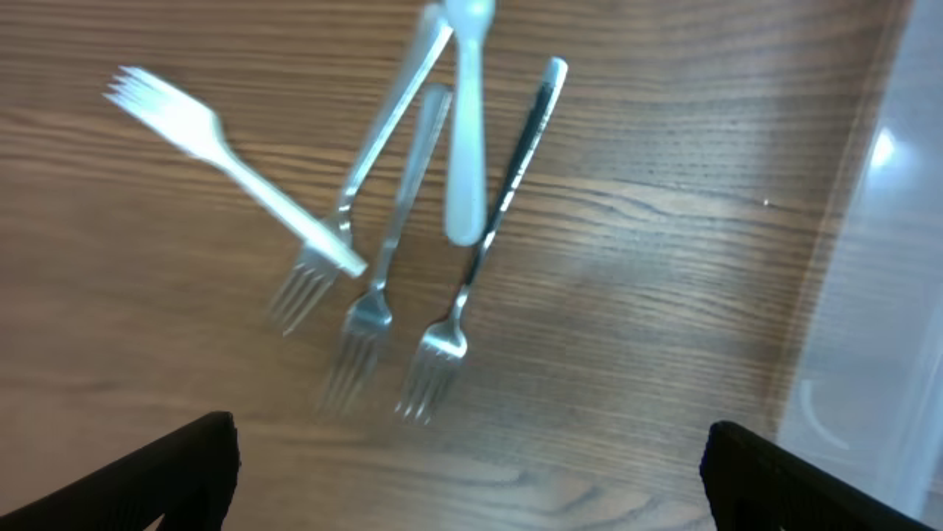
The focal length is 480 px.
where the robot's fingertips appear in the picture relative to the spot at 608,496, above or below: above
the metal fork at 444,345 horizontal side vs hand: left
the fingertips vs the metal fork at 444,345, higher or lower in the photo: lower
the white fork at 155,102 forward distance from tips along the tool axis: 22.4 cm
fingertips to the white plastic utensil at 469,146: 18.5 cm
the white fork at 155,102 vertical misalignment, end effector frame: 3.6 cm up
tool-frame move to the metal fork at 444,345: 1.5 cm left; 8.3 cm down; 14.8 cm forward
